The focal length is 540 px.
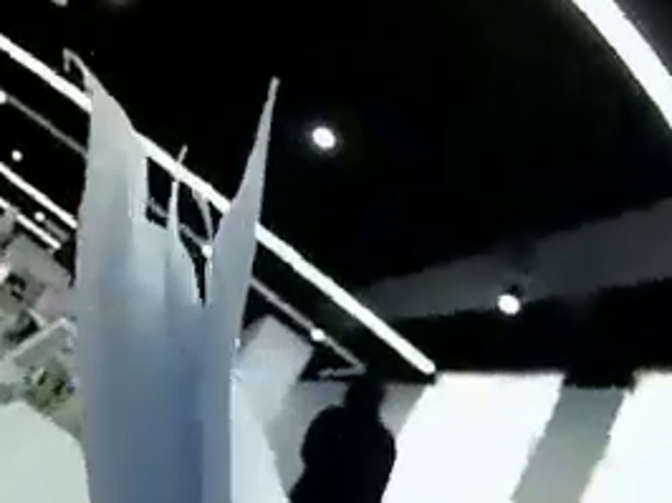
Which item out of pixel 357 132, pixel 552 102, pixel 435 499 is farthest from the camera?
pixel 435 499

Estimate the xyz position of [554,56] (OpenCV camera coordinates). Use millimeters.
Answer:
(1028, -930, 2227)

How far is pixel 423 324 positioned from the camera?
4.700 m

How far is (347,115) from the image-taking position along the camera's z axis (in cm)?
324.9

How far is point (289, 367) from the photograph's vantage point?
5351 millimetres

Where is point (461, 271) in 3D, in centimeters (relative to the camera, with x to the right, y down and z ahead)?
(91.8, 12.9, 383.7)

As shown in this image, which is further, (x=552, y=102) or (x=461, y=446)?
(x=461, y=446)

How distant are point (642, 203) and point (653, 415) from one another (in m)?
1.332

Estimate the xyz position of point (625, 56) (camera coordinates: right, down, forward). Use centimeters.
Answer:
(99.5, -69.5, 154.3)

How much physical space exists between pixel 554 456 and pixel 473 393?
1246 mm

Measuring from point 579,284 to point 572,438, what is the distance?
104.6 centimetres

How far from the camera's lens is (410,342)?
5.041m

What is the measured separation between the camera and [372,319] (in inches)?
193.72

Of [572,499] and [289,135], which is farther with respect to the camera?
[289,135]

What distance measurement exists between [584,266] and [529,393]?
134.5 centimetres

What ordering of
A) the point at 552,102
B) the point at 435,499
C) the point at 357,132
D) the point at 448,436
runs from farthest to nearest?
1. the point at 448,436
2. the point at 435,499
3. the point at 357,132
4. the point at 552,102

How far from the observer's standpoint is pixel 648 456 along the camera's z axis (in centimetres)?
263.0

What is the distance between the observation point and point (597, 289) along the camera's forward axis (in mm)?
3143

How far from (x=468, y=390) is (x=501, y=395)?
423mm

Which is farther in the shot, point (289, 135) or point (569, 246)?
point (289, 135)

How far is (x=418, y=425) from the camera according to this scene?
4699mm

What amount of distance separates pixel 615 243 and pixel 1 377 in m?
3.154

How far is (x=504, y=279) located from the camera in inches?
142.77
